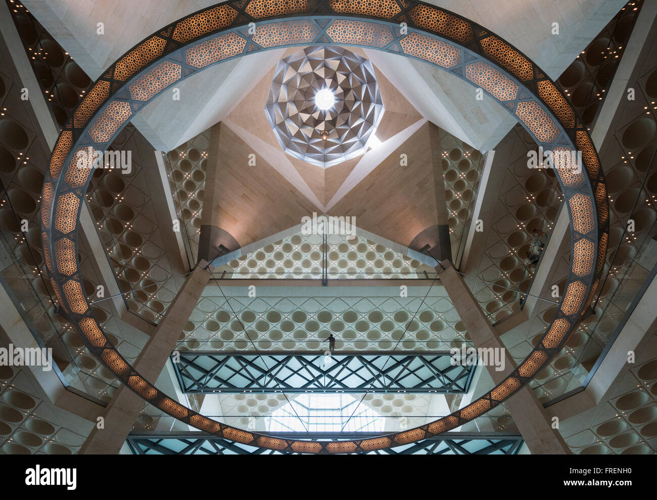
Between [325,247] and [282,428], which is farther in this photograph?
[325,247]

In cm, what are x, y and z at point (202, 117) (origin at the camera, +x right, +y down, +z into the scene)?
(-441, -465, 1588)

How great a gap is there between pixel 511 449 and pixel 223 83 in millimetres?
17611

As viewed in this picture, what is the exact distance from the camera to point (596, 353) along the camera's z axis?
13.7m

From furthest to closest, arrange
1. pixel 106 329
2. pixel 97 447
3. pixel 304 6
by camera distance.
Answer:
pixel 106 329, pixel 97 447, pixel 304 6

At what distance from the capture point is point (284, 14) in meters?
7.21

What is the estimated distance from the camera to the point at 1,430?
14.5 meters

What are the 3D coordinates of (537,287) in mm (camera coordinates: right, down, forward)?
(7768, 1390, 16875)

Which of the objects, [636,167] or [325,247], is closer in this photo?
[636,167]

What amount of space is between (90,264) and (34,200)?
3145 millimetres

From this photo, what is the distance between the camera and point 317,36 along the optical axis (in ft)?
25.2

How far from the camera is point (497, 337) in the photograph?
13883mm

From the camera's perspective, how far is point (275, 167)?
2027 cm

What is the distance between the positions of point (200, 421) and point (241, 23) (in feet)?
27.5

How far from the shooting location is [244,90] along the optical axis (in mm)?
19156

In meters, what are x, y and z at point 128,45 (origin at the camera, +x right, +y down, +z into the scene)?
(-4.86, -4.96, 11.03)

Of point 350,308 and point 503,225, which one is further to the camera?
point 350,308

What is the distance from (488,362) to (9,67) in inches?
593

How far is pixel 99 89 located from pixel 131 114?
0.74 meters

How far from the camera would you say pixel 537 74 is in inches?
297

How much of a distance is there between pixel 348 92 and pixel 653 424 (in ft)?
63.4

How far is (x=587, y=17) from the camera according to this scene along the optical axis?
10398mm

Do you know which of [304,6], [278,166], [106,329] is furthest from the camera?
[278,166]
